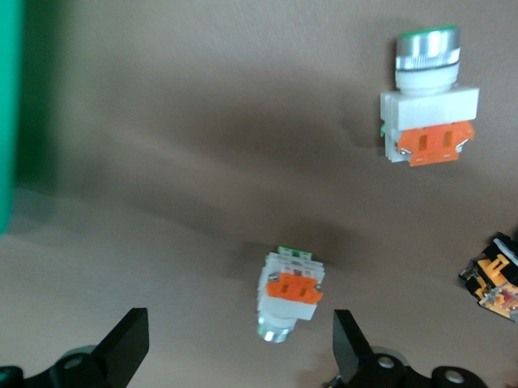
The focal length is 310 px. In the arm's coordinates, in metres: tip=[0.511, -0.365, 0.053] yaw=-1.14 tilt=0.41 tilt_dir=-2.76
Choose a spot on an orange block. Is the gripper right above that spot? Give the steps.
Orange block: pixel (430, 145)
Going straight down, the gripper lands at: (247, 246)
Gap right in the picture ≈ 0.096 m
Gap up in the picture ≈ 0.080 m
Picture right, in the arm's axes = (cos(yaw), sin(yaw)) = (cos(-1.14), sin(-1.14)) = (0.418, -0.909)
Picture up, in the arm's axes = (-sin(yaw), cos(yaw)) = (0.909, 0.418)
Move = gap right × picture right + gap up × picture up = 0.096 × (0.418, -0.909) + 0.080 × (0.909, 0.418) = (0.113, -0.054) m
New position = tip + move = (0.511, -0.365) + (0.113, -0.054) = (0.624, -0.419) m
Distance to move = √(0.113² + (-0.054)²) = 0.125 m
Lined up (within 0.02 m)? 0.125 ≥ 0.02, so no
